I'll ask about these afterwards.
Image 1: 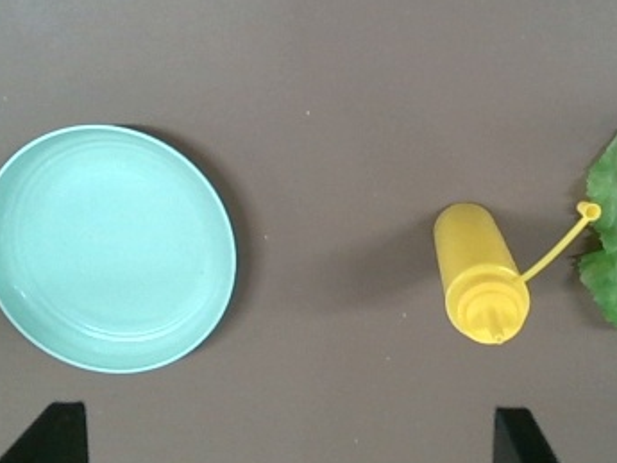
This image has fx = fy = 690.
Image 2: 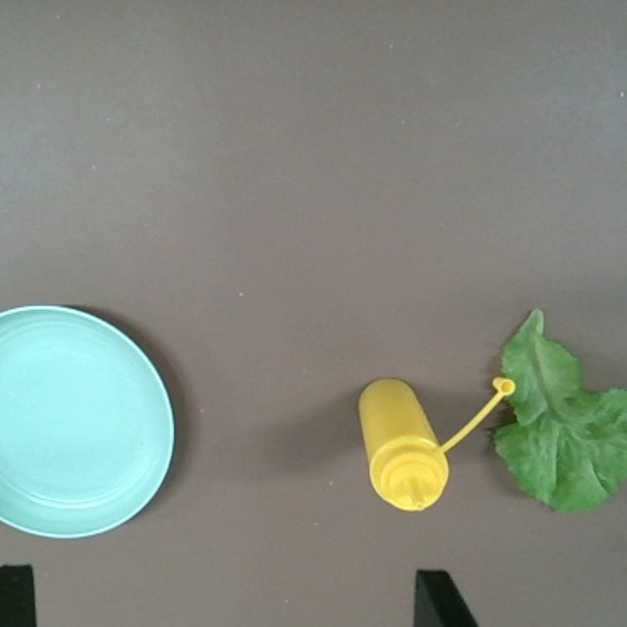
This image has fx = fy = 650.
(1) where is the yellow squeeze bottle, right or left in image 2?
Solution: Right.
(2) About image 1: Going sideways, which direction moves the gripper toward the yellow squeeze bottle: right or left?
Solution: Right.
